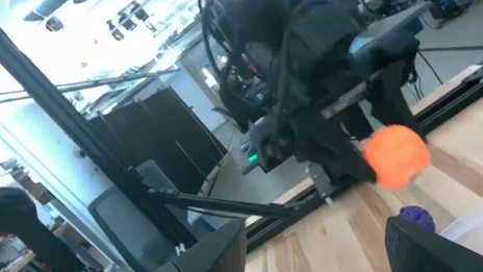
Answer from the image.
If the orange ball slid sideways at a constant speed, which way, right or left, would get it out of the photo later?
Left.
To centre the orange ball in the next shot, should the wrist yaw left or right?
Right.
